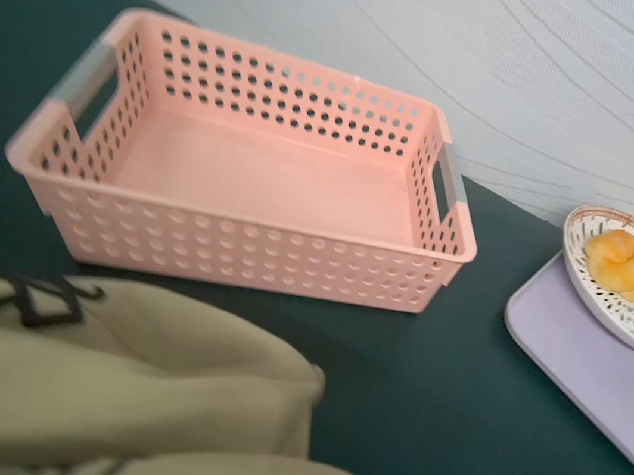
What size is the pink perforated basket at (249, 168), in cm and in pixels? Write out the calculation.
Real size ≈ 32.0 cm
Opposite edges: (26, 123), (463, 189)
Size in pixels = √((463 − 26)² + (189 − 123)²) = 442 px
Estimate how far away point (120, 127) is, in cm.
34.7
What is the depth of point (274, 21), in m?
0.533
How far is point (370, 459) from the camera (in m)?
0.288
